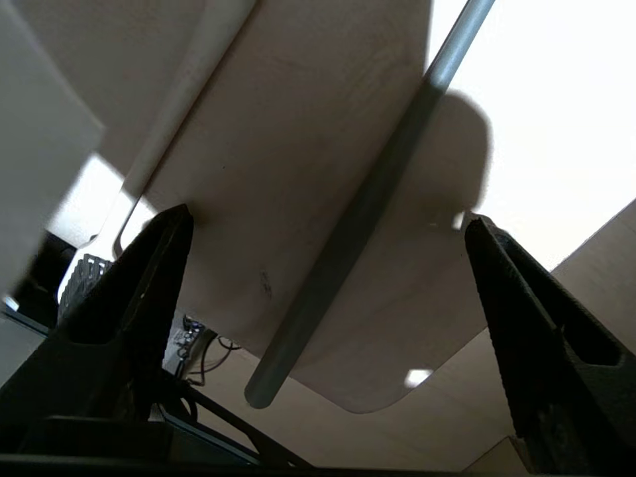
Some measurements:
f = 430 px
Q1. What's the z-distance of point (240,40) from the camera?
A1. Roughly 10.7 cm.

Q2. Measure how far point (85,100) and point (390,248) are from each other.
A2. Roughly 9.5 cm.

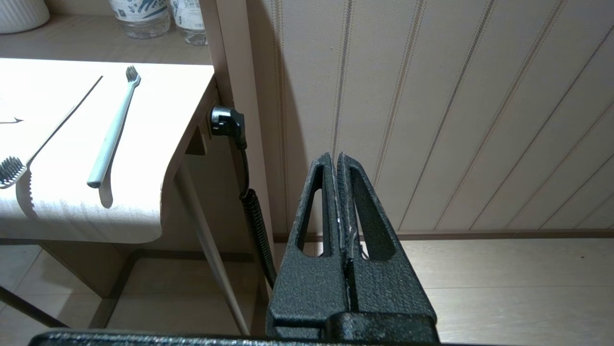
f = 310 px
Q3. What's the z-distance of point (105,87) from the camera?
A3. Roughly 36.5 cm.

Q4. Measure how far point (300,63) and point (306,105) are from each other.
A4. Roughly 10.4 cm.

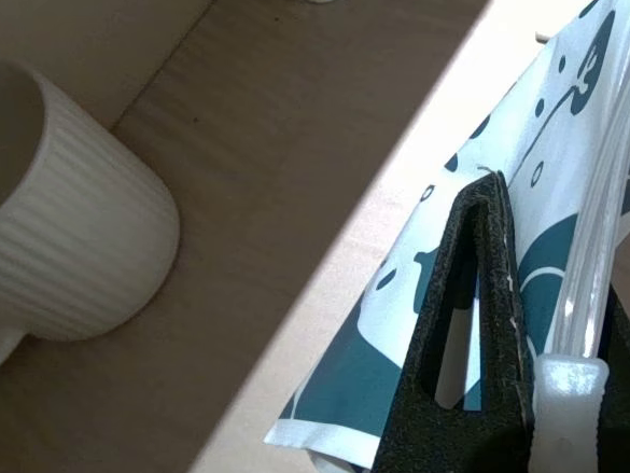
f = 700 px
Q5. What's the z-distance of point (284,297) from the camera?
A5. Roughly 31.8 cm.

Q6. Measure how far point (323,39) and point (185,38) are from each other.
A6. Roughly 8.4 cm.

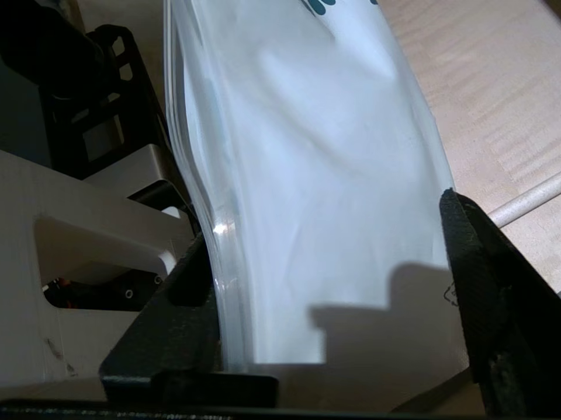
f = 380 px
Q7. What's the z-distance of point (44,128) from the camera?
A7. Roughly 54.0 cm.

Q8. Measure how far point (53,115) and point (523,98) are from each other.
A8. Roughly 55.6 cm.

